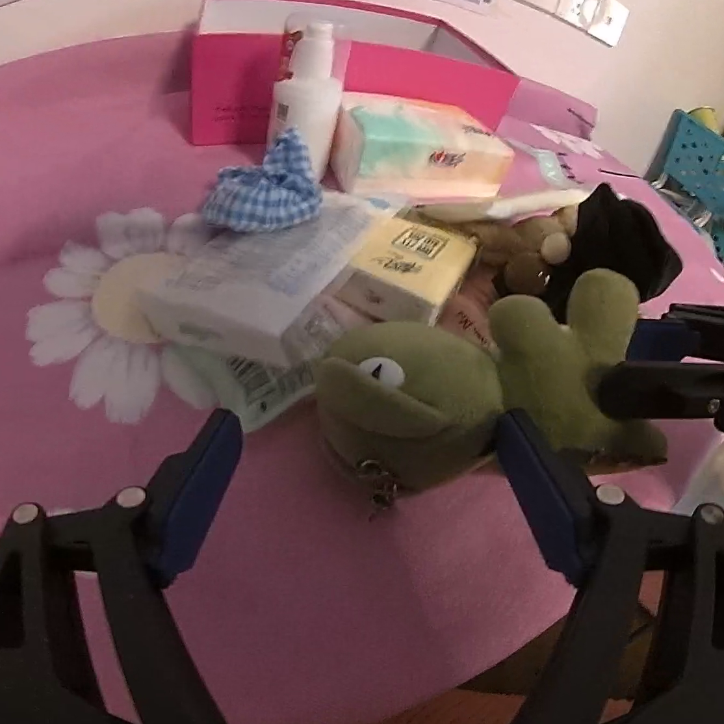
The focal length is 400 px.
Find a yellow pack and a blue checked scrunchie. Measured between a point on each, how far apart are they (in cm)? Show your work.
Yellow pack: pixel (409, 268), depth ≈ 18.3 cm
Blue checked scrunchie: pixel (266, 190), depth ≈ 16.8 cm
Difference across the image ≈ 7.3 cm
Depth difference = 18.3 − 16.8 = 1.5 cm
Total distance = √(difference across the image² + depth difference²) = √(7.3² + 1.5²) = 7.5 cm
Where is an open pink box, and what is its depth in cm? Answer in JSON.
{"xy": [370, 66], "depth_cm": 26.4}
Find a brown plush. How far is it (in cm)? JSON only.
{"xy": [533, 268], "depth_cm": 17.7}
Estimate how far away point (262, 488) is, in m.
0.13
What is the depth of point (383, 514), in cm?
13.5
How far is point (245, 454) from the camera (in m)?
0.14
